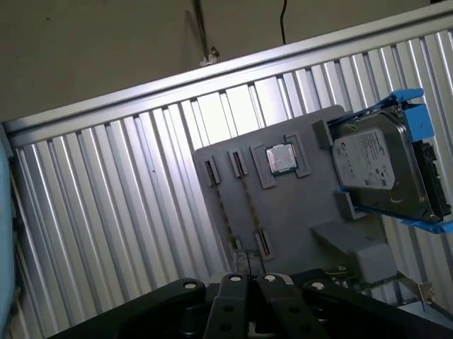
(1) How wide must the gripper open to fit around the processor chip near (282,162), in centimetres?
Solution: The processor chip near (282,162): about 3.4cm.
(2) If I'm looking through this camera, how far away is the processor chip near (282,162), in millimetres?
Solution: Maybe 353mm.
